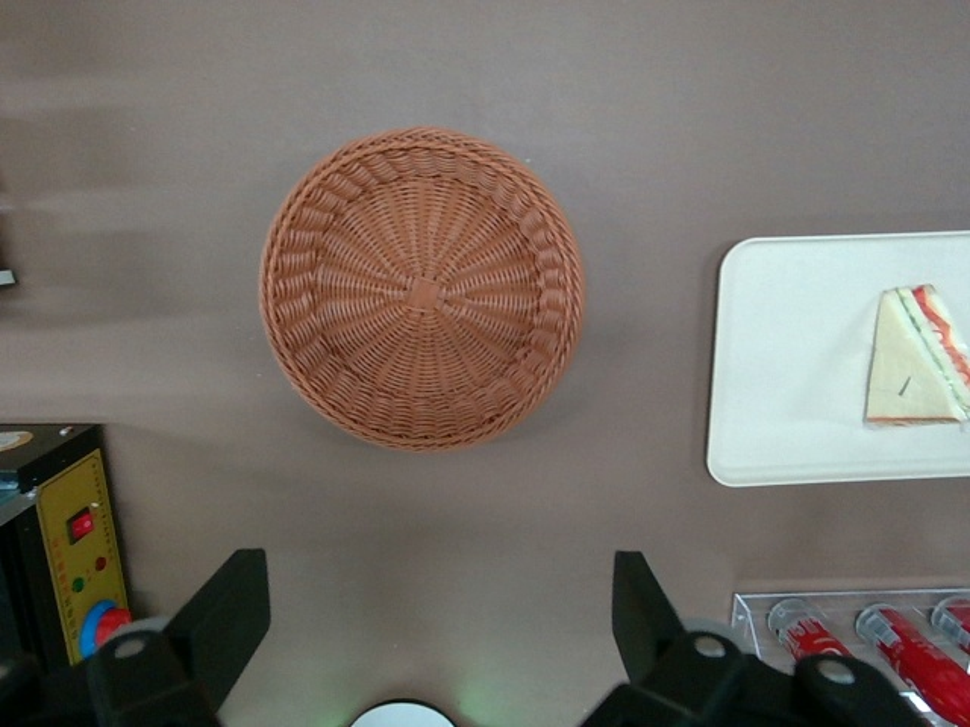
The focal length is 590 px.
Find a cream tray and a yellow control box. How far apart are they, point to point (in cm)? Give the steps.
Cream tray: pixel (788, 365), depth ≈ 61.3 cm
Yellow control box: pixel (76, 547), depth ≈ 56.9 cm
Gap across the image ≈ 73.8 cm
Depth gap = 61.3 - 56.9 = 4.4 cm
Straight-line distance = √(gap across the image² + depth gap²) = √(73.8² + 4.4²) = 73.9 cm
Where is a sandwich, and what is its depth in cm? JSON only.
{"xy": [913, 362], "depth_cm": 56.2}
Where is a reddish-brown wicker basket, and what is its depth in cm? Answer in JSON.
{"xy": [422, 290], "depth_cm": 56.9}
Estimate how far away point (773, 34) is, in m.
0.533
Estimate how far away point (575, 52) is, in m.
0.532
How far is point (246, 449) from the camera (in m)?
0.625
